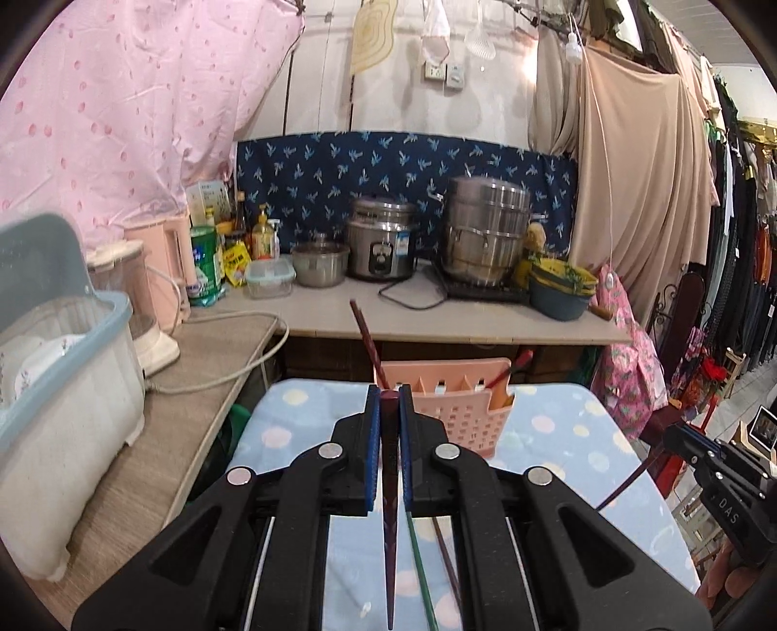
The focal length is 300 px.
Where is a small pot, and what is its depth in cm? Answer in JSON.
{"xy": [319, 261], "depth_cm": 86.2}
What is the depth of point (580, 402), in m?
0.52
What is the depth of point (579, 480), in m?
0.34
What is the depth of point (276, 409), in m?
0.47
